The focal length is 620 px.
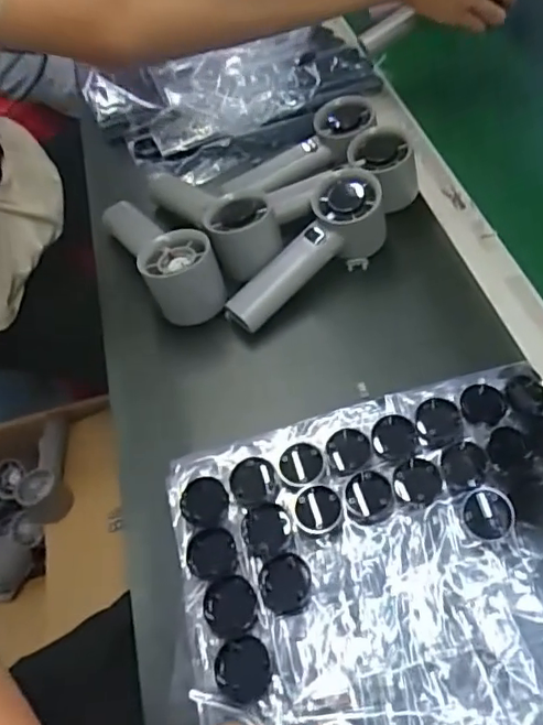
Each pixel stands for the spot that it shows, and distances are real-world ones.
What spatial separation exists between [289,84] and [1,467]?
2.272 ft

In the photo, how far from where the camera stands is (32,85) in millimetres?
1155

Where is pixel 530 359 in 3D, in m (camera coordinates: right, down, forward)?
(0.187, -0.002, 0.433)

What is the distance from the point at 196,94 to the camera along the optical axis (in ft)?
2.142

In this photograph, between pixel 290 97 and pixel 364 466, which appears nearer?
pixel 364 466

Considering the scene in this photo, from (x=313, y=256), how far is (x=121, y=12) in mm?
228

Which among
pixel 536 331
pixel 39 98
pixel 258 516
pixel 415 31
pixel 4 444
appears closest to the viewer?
pixel 258 516

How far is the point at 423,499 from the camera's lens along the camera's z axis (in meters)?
0.376

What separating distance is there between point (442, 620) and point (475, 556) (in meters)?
0.041

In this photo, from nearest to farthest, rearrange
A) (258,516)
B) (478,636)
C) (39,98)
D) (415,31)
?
(478,636), (258,516), (415,31), (39,98)

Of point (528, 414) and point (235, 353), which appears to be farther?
point (235, 353)

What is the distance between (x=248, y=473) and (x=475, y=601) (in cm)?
15.2

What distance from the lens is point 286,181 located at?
55.1cm

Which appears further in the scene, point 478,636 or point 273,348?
point 273,348

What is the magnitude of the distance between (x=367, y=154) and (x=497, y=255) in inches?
5.59

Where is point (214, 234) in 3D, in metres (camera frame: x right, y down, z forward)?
(-0.044, -0.102, 0.486)

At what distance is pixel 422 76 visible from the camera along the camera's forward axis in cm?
65.2

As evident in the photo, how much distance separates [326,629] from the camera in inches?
13.90

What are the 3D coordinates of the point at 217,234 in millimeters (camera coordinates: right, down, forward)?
(-42, -102, 485)

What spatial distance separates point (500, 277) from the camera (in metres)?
0.489

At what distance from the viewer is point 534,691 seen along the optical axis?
1.050ft

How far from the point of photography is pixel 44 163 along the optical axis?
0.888 meters

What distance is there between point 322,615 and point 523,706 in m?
0.111
